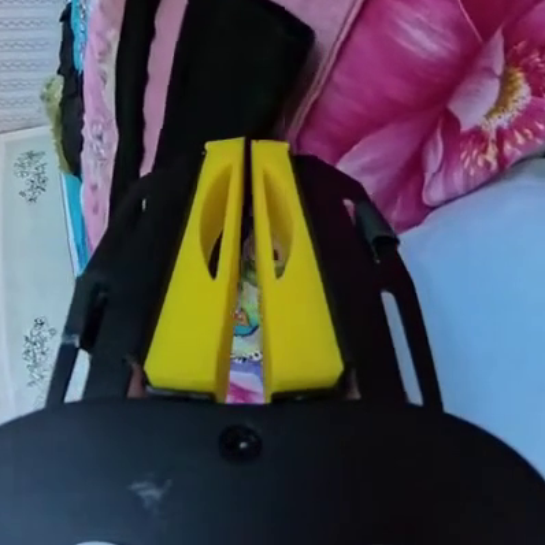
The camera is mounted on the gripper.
range to point [364, 25] ... 7 inches
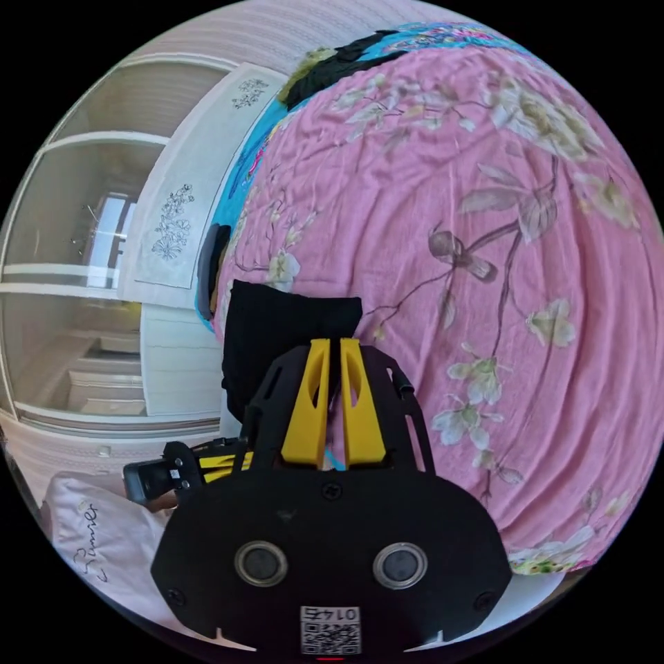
range to point [455, 219] ... 6 inches
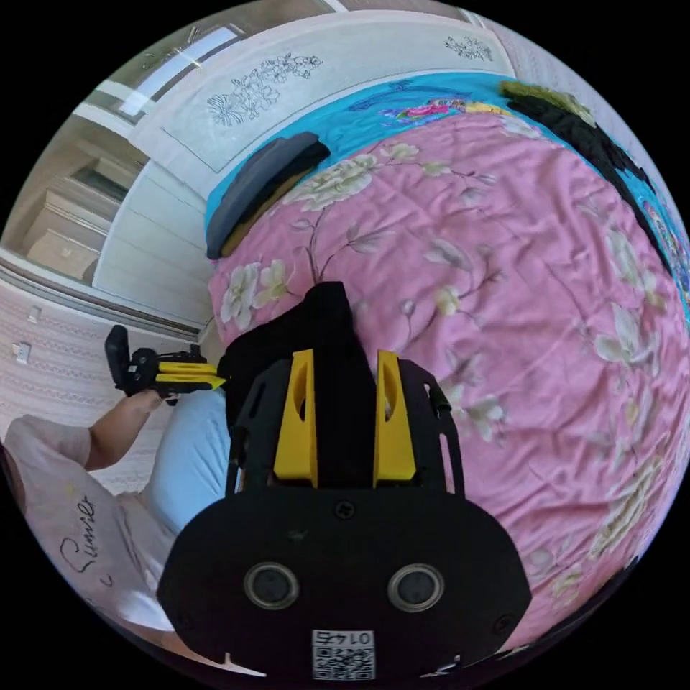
range to point [380, 211] ... 12 inches
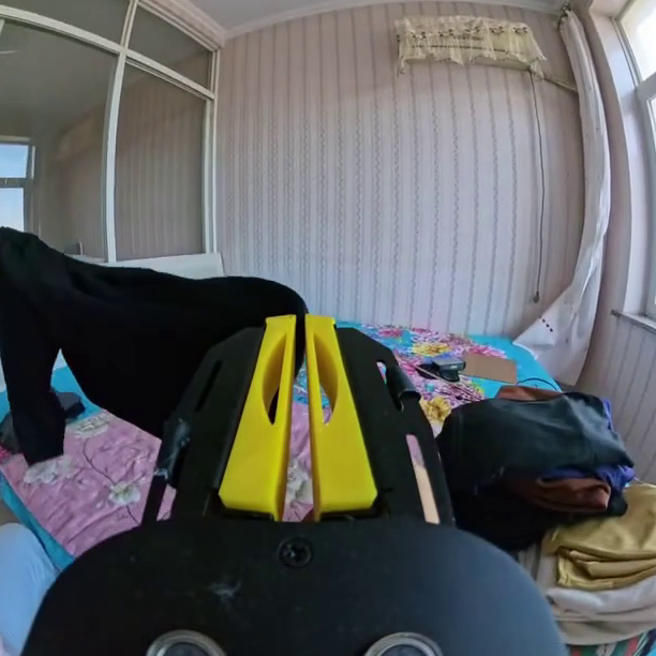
range to point [374, 259] ... 101 inches
